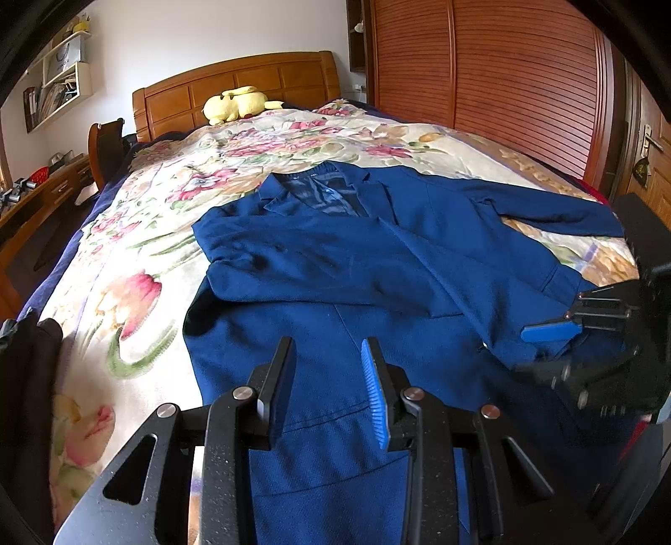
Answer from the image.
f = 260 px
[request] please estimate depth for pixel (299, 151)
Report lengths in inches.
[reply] roughly 27.0 inches
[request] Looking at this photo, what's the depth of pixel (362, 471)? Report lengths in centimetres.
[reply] roughly 12.6 centimetres
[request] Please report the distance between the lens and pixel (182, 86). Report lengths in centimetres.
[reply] roughly 102.5 centimetres
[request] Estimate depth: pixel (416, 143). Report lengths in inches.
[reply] roughly 26.3 inches
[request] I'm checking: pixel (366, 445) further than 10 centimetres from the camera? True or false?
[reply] true
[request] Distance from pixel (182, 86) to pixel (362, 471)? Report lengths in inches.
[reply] roughly 72.2 inches
